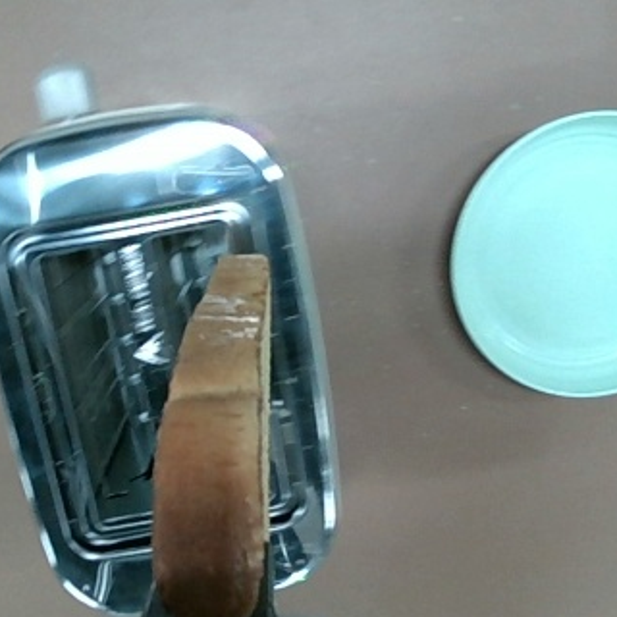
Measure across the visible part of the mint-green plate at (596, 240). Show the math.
Physical size ≈ 19.8 cm
Edges: (594, 112), (594, 396)
Size in the image = 396 - 112 = 284 px
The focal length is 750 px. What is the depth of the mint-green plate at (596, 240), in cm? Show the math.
Depth = focal length × physical size / size in the image = 750 × 19.8 / 284 = 52.3 cm
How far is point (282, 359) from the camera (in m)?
0.352
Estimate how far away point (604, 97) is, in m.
0.510
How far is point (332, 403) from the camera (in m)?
0.550
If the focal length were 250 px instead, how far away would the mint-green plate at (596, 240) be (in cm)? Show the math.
Depth = focal length × physical size / size in the image = 250 × 19.8 / 284 = 17.4 cm
